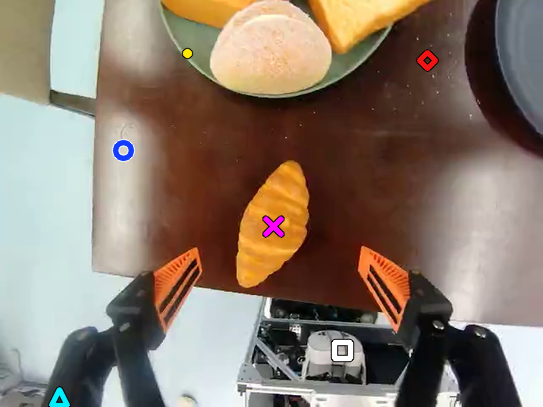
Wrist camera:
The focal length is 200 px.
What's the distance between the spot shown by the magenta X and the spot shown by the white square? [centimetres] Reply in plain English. It's about 59.5 centimetres.
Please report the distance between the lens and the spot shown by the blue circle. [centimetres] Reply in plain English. Estimated at 24.7 centimetres.
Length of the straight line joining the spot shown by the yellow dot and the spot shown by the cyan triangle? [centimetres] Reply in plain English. About 28.0 centimetres.
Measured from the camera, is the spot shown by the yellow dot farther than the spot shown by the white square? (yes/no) no
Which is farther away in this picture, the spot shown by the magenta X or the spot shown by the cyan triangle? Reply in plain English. Farther: the spot shown by the magenta X
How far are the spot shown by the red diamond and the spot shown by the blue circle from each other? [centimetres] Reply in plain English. Somewhere around 36.5 centimetres.
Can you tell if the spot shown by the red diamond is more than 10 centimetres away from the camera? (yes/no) yes
